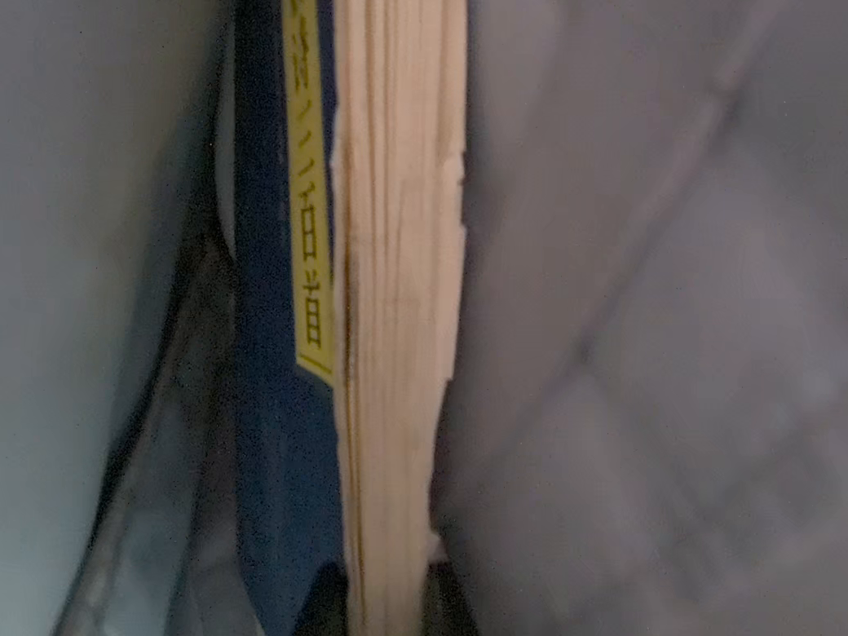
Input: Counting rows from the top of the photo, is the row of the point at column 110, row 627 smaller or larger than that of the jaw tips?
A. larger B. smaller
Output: A
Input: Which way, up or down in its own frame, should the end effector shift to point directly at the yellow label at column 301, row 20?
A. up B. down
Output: A
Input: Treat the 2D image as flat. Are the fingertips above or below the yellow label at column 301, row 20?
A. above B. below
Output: B
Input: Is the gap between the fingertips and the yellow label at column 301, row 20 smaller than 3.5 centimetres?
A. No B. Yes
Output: A
